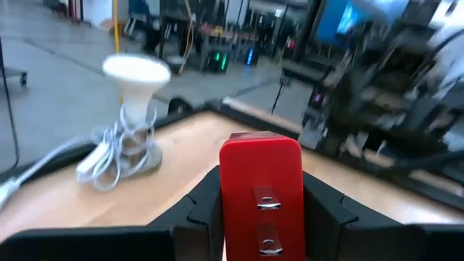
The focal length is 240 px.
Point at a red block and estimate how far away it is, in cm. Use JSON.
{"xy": [259, 155], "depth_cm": 7.8}
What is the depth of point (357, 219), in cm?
5.9
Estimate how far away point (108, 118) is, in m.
2.240
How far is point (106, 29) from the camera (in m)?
5.309
